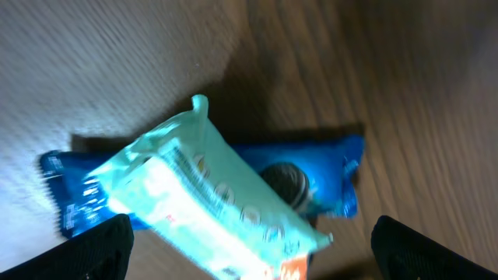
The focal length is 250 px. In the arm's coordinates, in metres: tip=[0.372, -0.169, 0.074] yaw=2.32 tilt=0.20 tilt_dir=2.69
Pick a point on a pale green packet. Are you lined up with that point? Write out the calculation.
Pale green packet: pixel (177, 178)
Where the gripper would land: (235, 180)
Offset right in the picture ~ -0.027 m
Offset up in the picture ~ 0.008 m
Picture right, in the arm's axes = (cos(yaw), sin(yaw)) = (cos(2.32), sin(2.32)) = (-0.681, 0.732)
Picture up, in the arm's axes = (-sin(yaw), cos(yaw)) = (-0.732, -0.681)
Move = offset right * picture right + offset up * picture up = -0.027 * (-0.681, 0.732) + 0.008 * (-0.732, -0.681) = (0.013, -0.025) m
Target = tip + move = (0.372, -0.169) + (0.013, -0.025) = (0.385, -0.194) m
Distance to move = sqrt(0.013**2 + (-0.025)**2) = 0.028 m
Lined up (within 0.02 m)? 0.028 >= 0.02, so no
